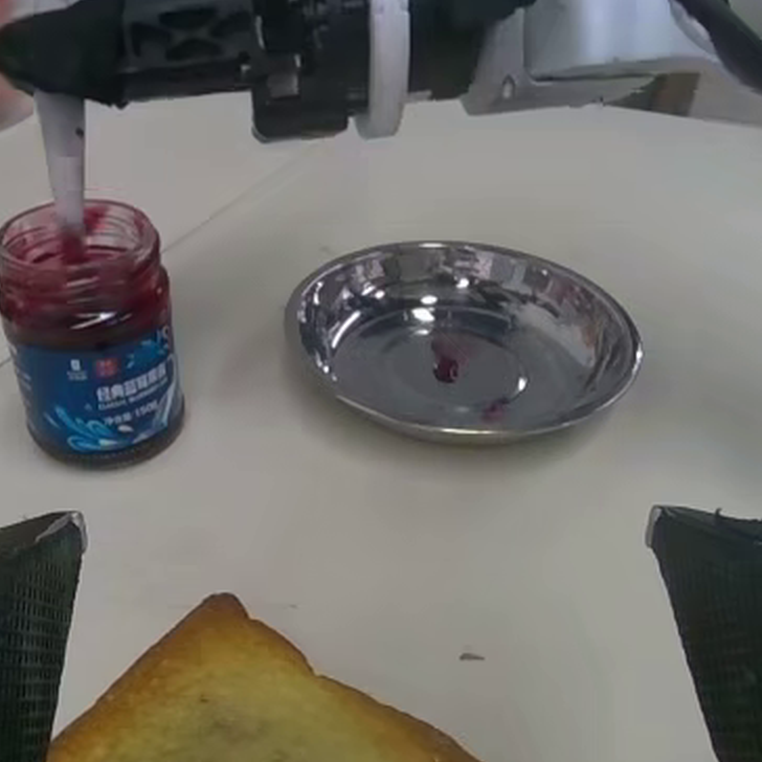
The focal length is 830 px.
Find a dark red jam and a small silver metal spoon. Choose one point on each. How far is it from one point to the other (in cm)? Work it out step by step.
Dark red jam: at (68, 269), depth ≈ 25.2 cm
Small silver metal spoon: at (68, 164), depth ≈ 27.0 cm
Offset in the image plane ≈ 3.9 cm
Depth offset = 27.0 − 25.2 = 1.8 cm
Distance = √(offset in the image plane² + depth offset²) = √(3.9² + 1.8²) = 4.3 cm
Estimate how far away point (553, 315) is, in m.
0.36
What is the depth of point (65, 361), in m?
0.27
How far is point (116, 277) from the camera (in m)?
0.26
